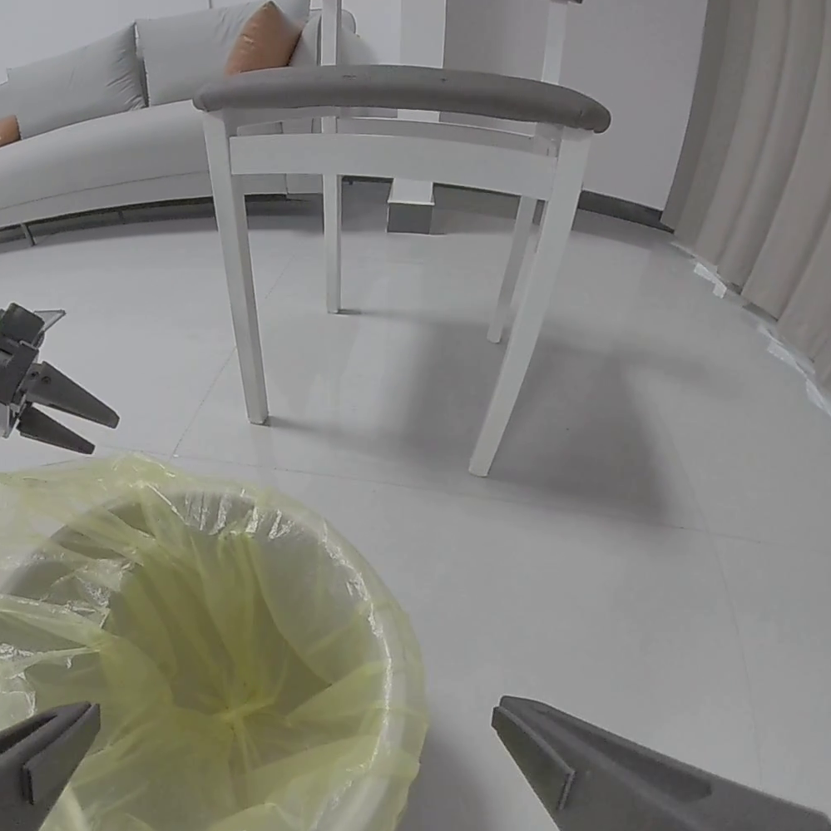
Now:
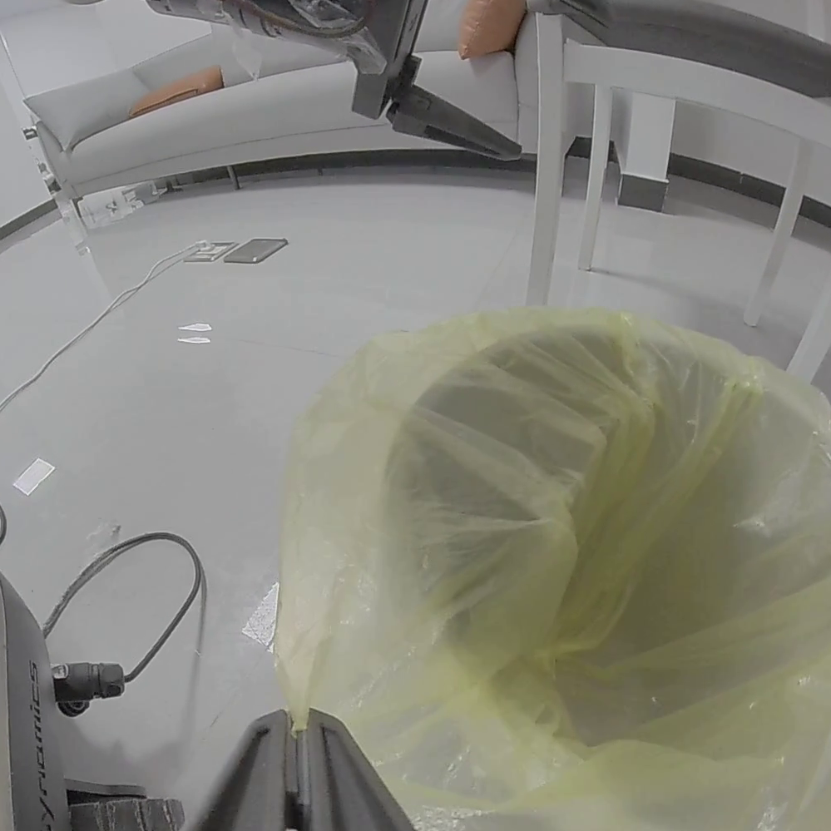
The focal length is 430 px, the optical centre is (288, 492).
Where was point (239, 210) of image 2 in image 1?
[29, 273]
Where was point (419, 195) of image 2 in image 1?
[198, 245]
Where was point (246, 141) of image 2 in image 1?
[36, 199]
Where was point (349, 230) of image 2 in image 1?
[124, 292]
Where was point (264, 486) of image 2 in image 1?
hidden
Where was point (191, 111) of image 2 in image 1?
out of view
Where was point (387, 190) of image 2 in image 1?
[169, 240]
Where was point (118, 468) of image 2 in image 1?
out of view
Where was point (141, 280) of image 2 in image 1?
out of view
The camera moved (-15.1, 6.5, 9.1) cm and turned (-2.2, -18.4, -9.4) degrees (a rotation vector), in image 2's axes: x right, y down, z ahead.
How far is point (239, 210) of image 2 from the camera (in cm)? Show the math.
Match in image 1: (29, 273)
Lens distortion: too large to triangulate
Depth by eye ≈ 133.7 cm
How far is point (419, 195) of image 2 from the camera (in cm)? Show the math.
Match in image 1: (198, 245)
Lens distortion: too large to triangulate
Depth by eye ≈ 110.7 cm
